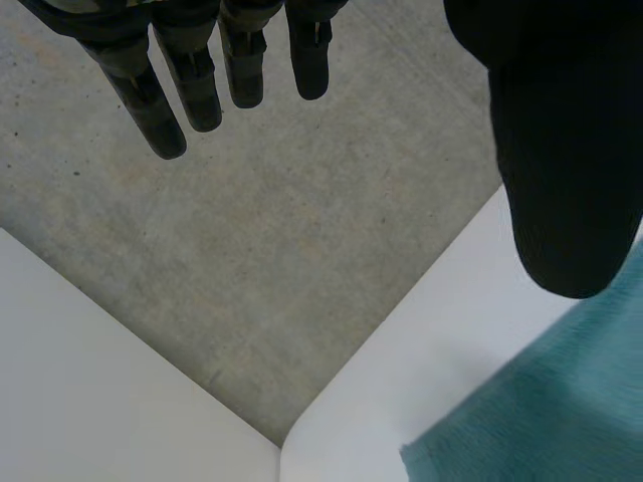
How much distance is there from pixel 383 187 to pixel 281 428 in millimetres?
391

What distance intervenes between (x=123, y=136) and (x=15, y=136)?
143 mm

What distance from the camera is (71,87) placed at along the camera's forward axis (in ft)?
1.751

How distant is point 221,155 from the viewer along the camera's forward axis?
556mm

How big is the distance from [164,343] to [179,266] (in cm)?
11.6

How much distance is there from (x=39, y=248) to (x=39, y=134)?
0.158 metres

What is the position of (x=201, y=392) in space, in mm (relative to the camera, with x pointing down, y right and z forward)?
(210, -172, 558)

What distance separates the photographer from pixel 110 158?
0.546 m

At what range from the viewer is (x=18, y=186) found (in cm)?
54.1

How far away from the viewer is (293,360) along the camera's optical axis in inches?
23.16

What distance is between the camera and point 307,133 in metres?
0.562

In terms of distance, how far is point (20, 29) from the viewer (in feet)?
1.714

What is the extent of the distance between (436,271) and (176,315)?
38.1 cm

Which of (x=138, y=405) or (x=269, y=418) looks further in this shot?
(x=269, y=418)

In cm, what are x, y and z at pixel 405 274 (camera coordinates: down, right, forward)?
(4.5, 12.4, 58.9)

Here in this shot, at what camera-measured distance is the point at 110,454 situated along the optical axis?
1.194 feet

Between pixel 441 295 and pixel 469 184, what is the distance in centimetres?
18.4

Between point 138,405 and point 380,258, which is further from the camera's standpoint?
point 380,258

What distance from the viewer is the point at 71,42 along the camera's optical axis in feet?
1.733

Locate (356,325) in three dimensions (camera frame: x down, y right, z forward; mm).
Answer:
(122, 50, 590)
